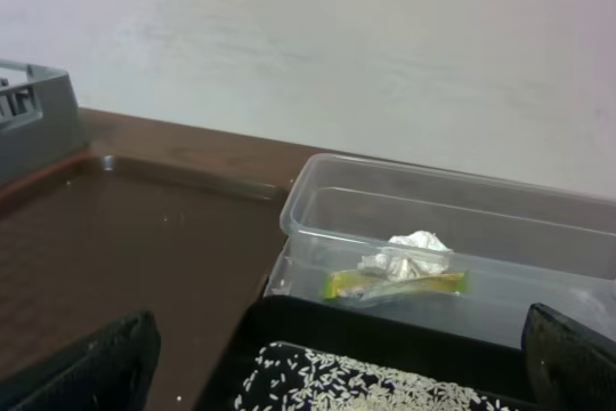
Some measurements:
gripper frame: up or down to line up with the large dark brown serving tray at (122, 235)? Down.
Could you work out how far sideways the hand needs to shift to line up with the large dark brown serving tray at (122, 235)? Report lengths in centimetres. Left by 21.4 cm.
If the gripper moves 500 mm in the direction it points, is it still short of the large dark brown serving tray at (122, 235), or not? Nope.
